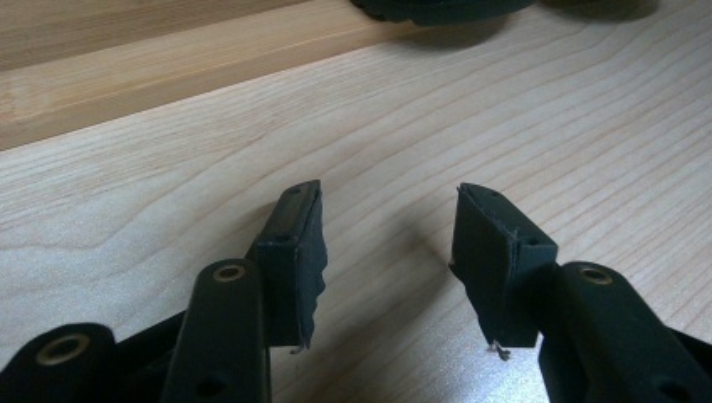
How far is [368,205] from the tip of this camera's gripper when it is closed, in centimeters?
0.9

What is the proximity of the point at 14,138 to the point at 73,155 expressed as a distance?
0.02m

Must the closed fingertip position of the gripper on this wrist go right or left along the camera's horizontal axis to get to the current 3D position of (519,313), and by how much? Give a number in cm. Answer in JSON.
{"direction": "right", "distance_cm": 2.3}

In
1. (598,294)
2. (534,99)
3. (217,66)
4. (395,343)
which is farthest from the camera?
(534,99)

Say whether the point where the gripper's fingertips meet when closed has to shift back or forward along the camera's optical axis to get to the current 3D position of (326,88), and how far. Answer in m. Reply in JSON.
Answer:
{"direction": "forward", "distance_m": 0.023}

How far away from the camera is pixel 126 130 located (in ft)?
0.39

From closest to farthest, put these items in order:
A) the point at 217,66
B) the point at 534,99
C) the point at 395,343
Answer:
the point at 395,343
the point at 217,66
the point at 534,99

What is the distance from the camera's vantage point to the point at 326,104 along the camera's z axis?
13.3cm

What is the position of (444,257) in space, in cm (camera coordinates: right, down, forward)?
(2.7, 1.7, 11.3)

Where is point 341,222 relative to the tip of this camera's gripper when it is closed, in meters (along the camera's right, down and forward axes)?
(-0.014, -0.001, 0.001)

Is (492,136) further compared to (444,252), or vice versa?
(492,136)

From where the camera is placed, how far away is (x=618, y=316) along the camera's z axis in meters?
0.06

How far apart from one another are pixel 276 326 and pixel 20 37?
136 mm

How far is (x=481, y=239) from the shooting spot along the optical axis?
0.08m

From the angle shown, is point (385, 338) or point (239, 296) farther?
point (385, 338)

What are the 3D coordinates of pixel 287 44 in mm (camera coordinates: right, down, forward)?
(-25, -57, 132)

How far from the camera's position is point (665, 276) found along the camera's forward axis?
0.389 feet

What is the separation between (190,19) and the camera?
13.5cm

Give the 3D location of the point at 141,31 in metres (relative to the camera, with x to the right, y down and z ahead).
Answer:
(-0.077, -0.062, 0.130)

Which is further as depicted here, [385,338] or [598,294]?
[385,338]

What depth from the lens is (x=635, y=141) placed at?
0.467 feet

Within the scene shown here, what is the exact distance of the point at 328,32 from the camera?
0.14m

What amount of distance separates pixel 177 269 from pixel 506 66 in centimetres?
14.5

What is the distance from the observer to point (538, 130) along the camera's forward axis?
0.457 ft

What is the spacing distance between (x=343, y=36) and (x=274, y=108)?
3.9cm

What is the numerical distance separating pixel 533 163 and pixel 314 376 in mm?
103

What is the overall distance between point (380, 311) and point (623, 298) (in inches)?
2.34
